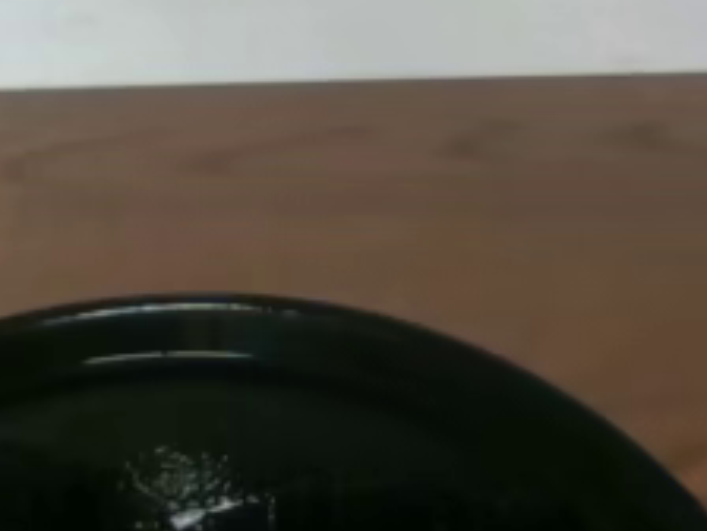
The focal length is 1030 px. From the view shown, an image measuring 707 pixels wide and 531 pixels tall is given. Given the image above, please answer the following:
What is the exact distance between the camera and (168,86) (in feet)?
2.01

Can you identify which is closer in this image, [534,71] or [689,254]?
[689,254]

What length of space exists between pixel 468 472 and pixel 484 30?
0.32 meters

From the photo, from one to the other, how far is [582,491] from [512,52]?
33.6 centimetres

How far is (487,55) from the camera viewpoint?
592 mm

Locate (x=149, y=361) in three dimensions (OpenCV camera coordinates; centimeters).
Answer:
(-7.5, 3.5, 37.4)

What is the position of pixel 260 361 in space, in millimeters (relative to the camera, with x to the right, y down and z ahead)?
(-34, 35, 372)

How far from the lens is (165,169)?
0.53m

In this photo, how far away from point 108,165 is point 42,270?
98mm

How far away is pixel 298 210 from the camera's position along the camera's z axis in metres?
0.49

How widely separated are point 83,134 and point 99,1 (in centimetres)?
7.9

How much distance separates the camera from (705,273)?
431 mm

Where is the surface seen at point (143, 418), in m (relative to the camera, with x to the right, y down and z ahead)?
(-0.073, 0.053, 0.355)

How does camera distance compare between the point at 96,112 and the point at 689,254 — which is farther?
the point at 96,112

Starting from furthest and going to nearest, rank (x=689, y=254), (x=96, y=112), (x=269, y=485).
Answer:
(x=96, y=112) → (x=689, y=254) → (x=269, y=485)

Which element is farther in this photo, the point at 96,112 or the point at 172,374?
the point at 96,112

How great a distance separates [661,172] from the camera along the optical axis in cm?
50.3

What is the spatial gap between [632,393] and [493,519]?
0.08 m

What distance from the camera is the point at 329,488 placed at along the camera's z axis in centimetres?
32.7

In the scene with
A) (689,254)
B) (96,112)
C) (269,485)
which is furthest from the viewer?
(96,112)

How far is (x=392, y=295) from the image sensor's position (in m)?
0.42

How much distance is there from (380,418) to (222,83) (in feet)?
1.04

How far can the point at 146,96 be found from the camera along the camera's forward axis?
60.7 cm
